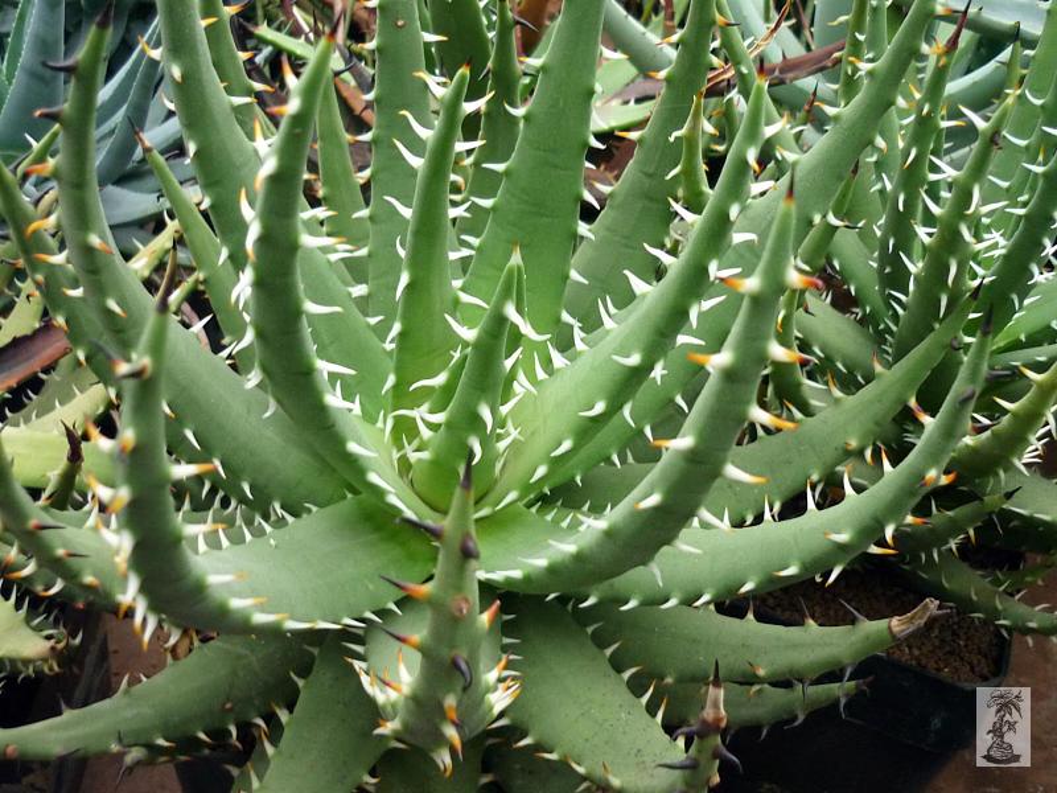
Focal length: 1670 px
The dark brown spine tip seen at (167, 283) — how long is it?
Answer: 2.8 cm.
